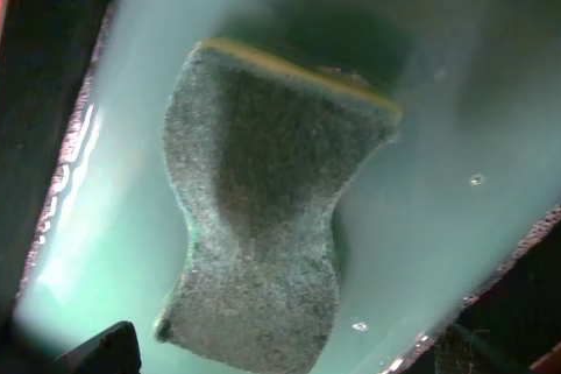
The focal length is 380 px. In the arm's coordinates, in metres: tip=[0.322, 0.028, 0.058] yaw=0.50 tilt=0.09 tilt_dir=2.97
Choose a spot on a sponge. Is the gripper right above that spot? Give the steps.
Sponge: at (262, 220)
Spot straight below the gripper: (295, 243)
Gap right in the picture ≈ -0.011 m
Gap up in the picture ≈ 0.011 m
Picture right, in the arm's axes = (cos(yaw), sin(yaw)) = (cos(0.50), sin(0.50)) = (0.878, 0.479)
Picture up, in the arm's axes = (-sin(yaw), cos(yaw)) = (-0.479, 0.878)
Move = gap right * picture right + gap up * picture up = -0.011 * (0.878, 0.479) + 0.011 * (-0.479, 0.878) = (-0.015, 0.004) m
New position = tip + move = (0.322, 0.028) + (-0.015, 0.004) = (0.307, 0.032) m
Length of the move = sqrt((-0.015)^2 + 0.004^2) = 0.016 m
Lined up (within 0.02 m)? 0.016 < 0.02, so yes
